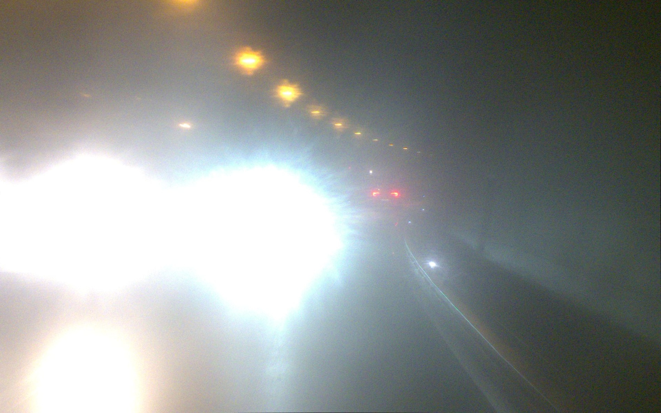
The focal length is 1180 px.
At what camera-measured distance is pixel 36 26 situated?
81.4ft

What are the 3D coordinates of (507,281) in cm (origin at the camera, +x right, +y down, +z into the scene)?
(274, 120, 1807)

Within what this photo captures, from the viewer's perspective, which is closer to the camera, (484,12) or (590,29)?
(590,29)

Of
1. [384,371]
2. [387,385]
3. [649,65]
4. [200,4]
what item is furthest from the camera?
[200,4]

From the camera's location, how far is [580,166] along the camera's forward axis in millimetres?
14882

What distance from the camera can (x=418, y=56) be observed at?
31269mm

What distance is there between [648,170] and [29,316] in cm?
855

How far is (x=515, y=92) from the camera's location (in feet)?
65.8

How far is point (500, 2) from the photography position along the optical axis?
18.6 m

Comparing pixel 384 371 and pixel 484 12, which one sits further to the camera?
pixel 484 12

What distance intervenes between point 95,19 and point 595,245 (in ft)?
46.2

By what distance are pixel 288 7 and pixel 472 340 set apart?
1243 cm

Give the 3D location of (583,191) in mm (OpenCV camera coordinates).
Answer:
(3127, -133, 14447)

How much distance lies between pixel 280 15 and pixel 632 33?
13.4 m

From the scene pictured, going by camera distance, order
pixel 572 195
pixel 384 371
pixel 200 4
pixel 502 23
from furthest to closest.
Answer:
pixel 200 4 > pixel 502 23 > pixel 572 195 > pixel 384 371

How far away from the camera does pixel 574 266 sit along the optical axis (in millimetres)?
14353

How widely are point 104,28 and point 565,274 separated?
14.2 metres

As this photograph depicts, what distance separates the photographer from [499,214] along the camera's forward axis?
24.1m

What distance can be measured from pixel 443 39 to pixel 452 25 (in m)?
2.13

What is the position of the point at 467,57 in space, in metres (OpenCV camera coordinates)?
(3.04, -3.14, 25.78)

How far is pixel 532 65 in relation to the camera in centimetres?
1770

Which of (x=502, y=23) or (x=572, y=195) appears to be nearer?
(x=572, y=195)

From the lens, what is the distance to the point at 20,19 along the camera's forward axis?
920 inches
